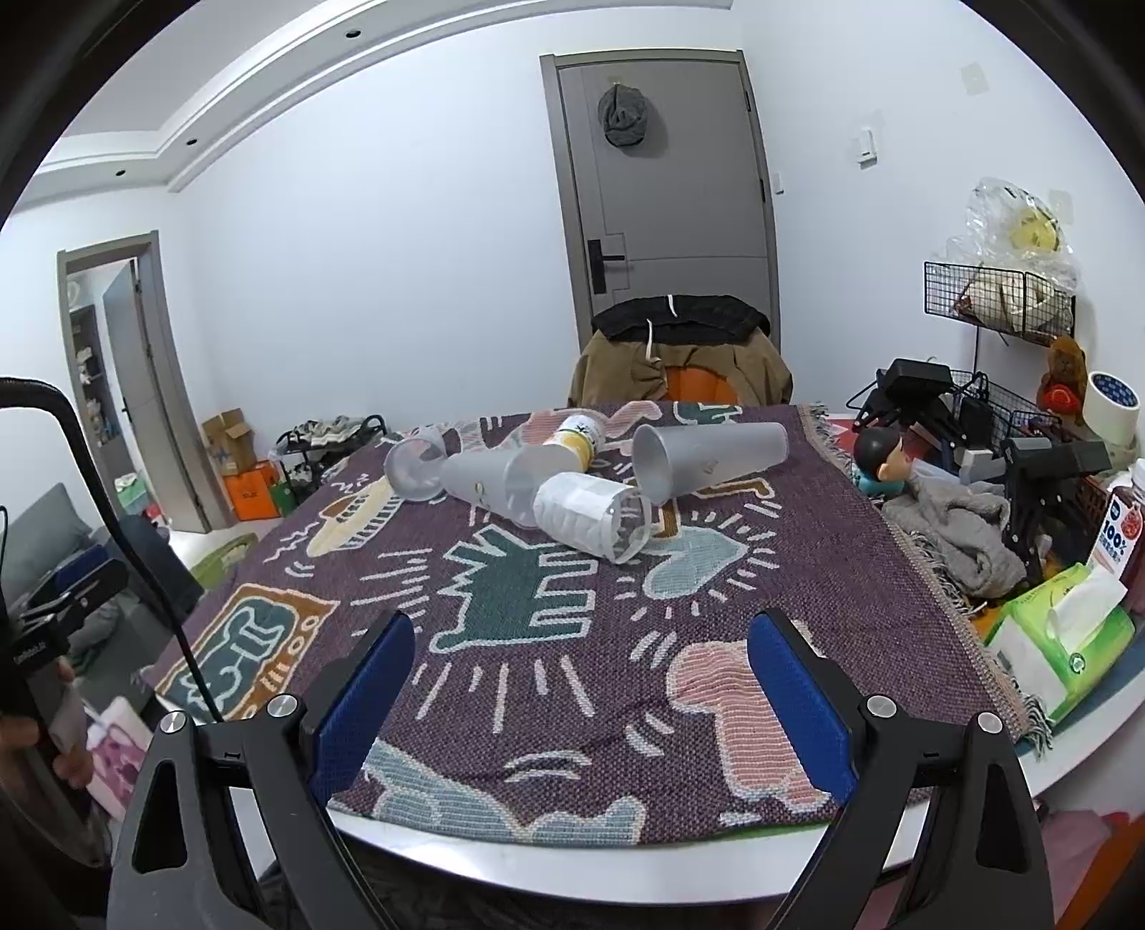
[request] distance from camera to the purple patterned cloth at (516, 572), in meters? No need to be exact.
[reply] The camera is 0.40 m from the purple patterned cloth at (516, 572).
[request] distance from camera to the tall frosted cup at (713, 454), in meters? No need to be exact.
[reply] The camera is 0.45 m from the tall frosted cup at (713, 454).
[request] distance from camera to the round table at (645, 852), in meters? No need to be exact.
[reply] The camera is 0.17 m from the round table at (645, 852).
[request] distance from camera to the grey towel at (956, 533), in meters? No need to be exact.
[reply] The camera is 0.30 m from the grey towel at (956, 533).
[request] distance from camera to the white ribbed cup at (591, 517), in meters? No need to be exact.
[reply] The camera is 0.37 m from the white ribbed cup at (591, 517).
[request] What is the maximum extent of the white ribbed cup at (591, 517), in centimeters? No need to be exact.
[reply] About 11 cm, I think.
